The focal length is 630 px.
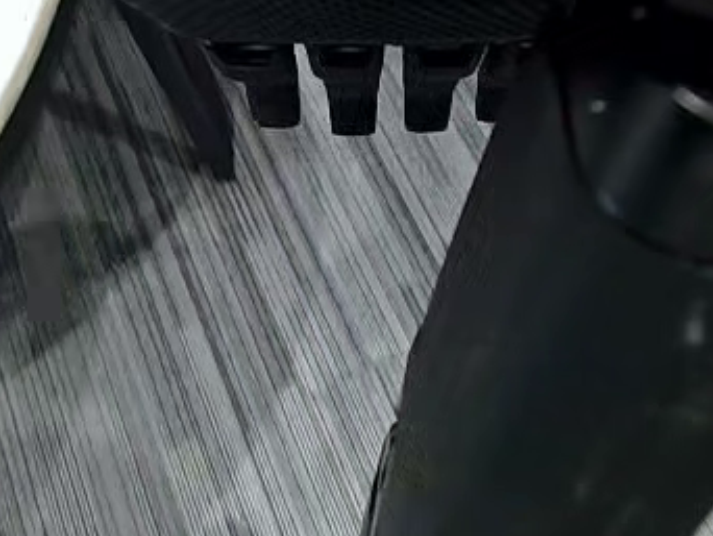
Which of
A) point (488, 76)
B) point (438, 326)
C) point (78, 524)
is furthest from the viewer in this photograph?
point (78, 524)

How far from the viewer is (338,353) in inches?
25.06

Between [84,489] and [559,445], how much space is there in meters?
0.64

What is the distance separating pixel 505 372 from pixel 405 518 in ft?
0.10

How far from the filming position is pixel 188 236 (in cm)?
67.8

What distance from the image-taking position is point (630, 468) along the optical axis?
2.43 inches

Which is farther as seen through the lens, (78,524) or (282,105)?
(78,524)

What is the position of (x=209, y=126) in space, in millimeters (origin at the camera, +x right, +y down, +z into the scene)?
(-157, -153, 683)

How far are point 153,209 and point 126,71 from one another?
0.18 metres

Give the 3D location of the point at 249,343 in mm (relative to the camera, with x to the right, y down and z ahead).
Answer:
(-104, 73, 644)

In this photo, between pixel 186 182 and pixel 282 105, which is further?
pixel 186 182

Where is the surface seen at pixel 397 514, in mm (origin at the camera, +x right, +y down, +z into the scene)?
(6, 32, 85)

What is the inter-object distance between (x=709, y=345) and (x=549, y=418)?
0.69 inches

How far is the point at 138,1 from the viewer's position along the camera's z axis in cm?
7.2

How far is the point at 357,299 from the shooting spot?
2.131 feet

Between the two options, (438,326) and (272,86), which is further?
(272,86)

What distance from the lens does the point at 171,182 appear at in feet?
2.28

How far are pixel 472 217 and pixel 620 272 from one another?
2.0 cm

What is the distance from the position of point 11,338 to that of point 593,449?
0.70m

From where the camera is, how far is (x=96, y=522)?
608mm

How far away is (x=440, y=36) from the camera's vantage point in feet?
0.24

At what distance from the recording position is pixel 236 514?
23.74 inches

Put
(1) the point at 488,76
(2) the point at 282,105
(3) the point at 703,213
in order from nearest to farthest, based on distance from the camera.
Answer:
(3) the point at 703,213 < (1) the point at 488,76 < (2) the point at 282,105
